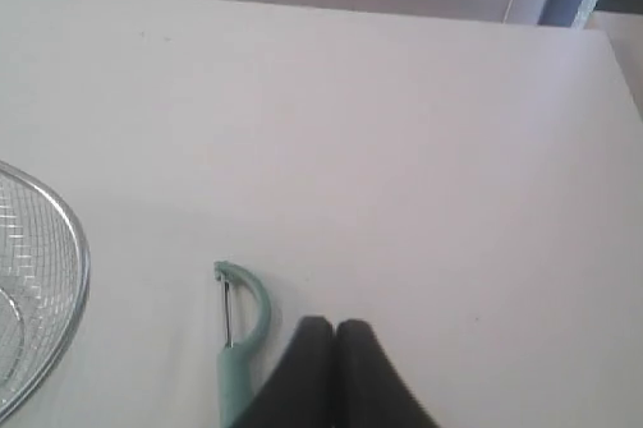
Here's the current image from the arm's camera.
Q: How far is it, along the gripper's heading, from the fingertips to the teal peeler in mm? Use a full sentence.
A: The along-axis distance from the fingertips to the teal peeler works out to 191 mm.
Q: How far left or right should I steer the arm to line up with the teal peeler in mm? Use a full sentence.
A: Seen from the wrist camera, the teal peeler is offset from the fingertips by 52 mm to the left.
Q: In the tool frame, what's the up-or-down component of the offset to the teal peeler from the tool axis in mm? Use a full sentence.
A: The TCP, moving up or down in the tool frame to center on the teal peeler, needs to go 146 mm down.
